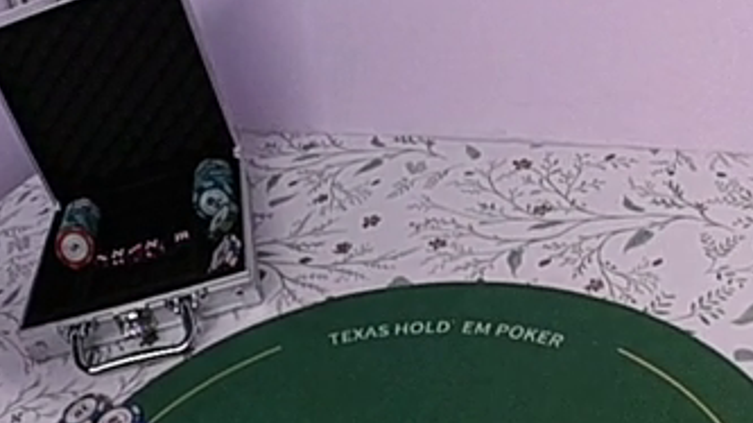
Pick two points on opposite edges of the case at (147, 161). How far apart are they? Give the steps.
Real size ~ 20.1 cm
Edges: (44, 179), (236, 146)
Apparent size = sqrt((236 - 44)**2 + (179 - 146)**2) = 195 px
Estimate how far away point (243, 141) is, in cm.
86.3
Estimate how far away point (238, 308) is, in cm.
59.7
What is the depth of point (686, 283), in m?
0.490
